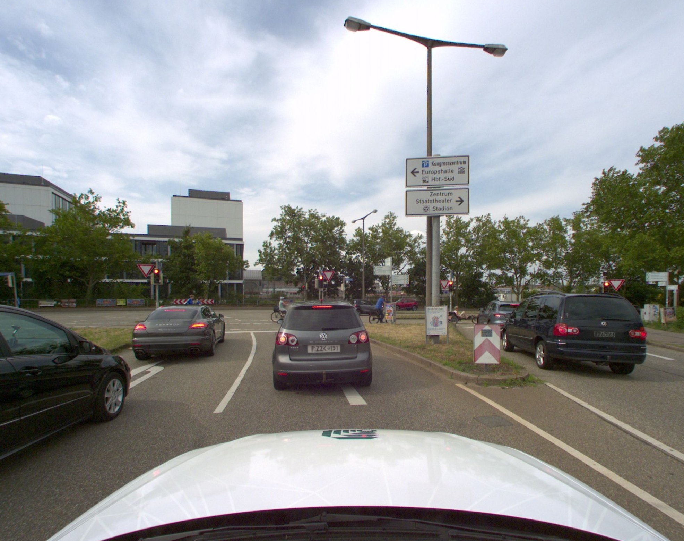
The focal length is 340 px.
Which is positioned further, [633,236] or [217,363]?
[633,236]

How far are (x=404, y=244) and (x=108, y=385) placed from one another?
43110mm

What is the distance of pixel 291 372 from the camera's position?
209 inches

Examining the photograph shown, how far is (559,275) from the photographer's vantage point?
6075 cm

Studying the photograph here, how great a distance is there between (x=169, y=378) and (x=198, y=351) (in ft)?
6.45

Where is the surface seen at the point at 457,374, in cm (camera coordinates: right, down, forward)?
(221, 197, 625)

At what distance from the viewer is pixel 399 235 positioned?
4573cm

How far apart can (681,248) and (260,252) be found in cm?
4397

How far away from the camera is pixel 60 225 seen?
111 feet

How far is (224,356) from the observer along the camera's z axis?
9098 mm

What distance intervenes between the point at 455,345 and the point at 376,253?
1400 inches

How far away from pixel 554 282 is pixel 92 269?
6883 centimetres

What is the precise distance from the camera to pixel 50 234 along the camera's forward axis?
3419cm

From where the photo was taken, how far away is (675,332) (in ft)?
54.4

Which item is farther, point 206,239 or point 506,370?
point 206,239

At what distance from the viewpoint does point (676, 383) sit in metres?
6.15

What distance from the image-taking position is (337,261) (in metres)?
43.3

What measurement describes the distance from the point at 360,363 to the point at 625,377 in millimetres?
5529

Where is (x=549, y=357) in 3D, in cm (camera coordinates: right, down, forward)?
(451, 188, 712)

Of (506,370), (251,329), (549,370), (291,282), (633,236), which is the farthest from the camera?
(291,282)

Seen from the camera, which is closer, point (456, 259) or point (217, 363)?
point (217, 363)

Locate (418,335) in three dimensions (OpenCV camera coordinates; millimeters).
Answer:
(2920, 2451, 12630)

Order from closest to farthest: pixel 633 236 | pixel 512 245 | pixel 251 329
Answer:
pixel 251 329, pixel 633 236, pixel 512 245
